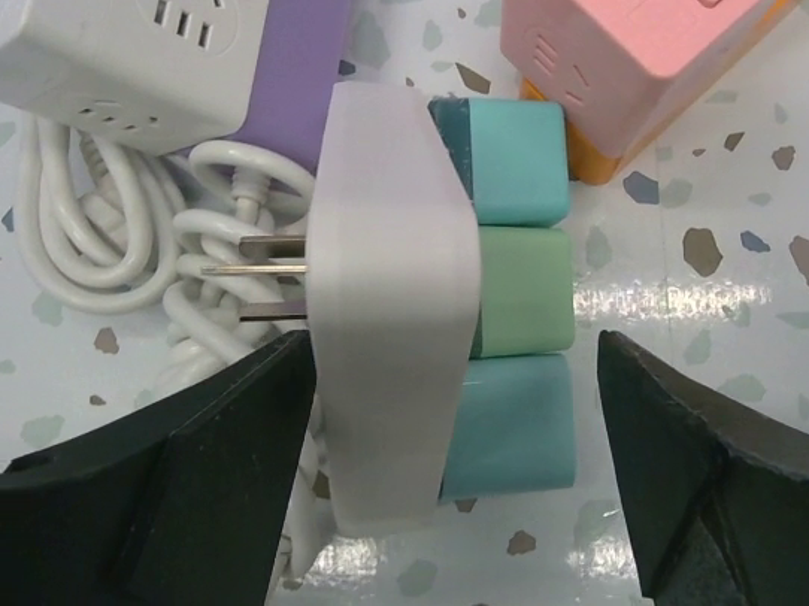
Which way, right or left, would the white socket block near x=135, y=9 travel in the picture if someone kicked it straight away from the light blue plug near x=512, y=442?
=> Left
Which has less clearance from the photo's top edge, the teal plug near x=505, y=144 or the white socket block near x=135, y=9?
=> The white socket block
Putting the teal plug near x=505, y=144 and the white socket block near x=135, y=9 in a lunchbox without changing their sideways order in the image, on which side does the teal plug near x=505, y=144 end up: left or right?
=> Right
Scanning the photo from top to bottom, which of the light blue plug near x=512, y=442 or the white socket block near x=135, y=9 would you reach first?
=> The white socket block
